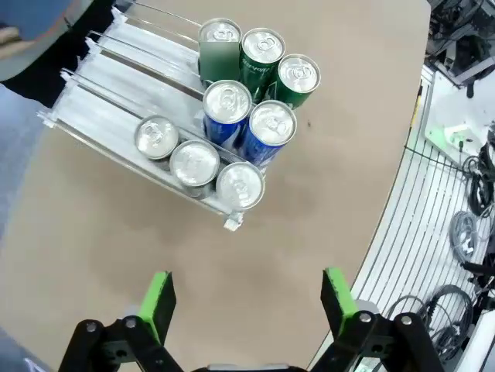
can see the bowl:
NO.
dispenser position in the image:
(117, 86)
